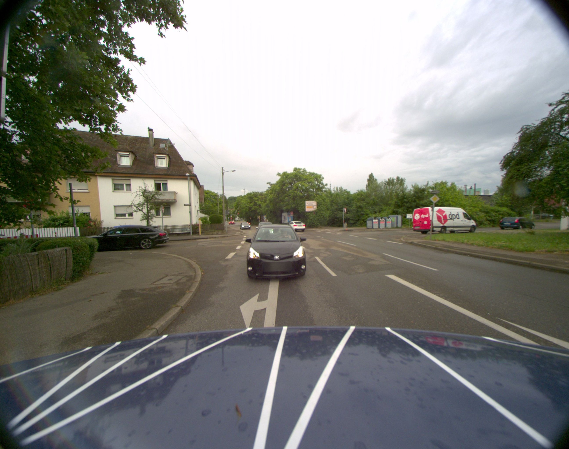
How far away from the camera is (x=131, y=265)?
7.53 metres

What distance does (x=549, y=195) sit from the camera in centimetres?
967

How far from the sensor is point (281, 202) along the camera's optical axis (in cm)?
3940

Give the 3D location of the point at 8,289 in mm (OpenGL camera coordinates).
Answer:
(-5111, -1159, -3692)

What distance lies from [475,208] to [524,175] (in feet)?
93.2

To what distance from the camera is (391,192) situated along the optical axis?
127ft

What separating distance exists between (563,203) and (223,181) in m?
32.1

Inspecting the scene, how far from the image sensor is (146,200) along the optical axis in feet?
64.1

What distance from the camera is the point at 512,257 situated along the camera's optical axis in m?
7.70

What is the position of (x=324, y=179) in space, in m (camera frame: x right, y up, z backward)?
(7.21, 8.81, -37.38)

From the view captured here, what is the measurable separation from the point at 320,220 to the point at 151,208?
23.7 m

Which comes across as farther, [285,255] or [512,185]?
[512,185]

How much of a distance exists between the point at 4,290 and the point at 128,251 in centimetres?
983

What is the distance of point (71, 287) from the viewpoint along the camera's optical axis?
16.3 feet

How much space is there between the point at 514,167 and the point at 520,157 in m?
0.65

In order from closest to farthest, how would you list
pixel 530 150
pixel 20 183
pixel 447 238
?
pixel 20 183 → pixel 530 150 → pixel 447 238

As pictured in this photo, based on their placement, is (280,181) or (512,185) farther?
(280,181)

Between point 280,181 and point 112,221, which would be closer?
point 112,221

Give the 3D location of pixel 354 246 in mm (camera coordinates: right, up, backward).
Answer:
(4438, -1258, -12803)

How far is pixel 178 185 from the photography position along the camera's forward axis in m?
23.2

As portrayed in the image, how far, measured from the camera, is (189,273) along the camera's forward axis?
6.42 metres

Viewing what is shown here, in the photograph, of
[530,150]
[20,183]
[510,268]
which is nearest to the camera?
[20,183]

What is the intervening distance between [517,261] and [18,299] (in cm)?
1394
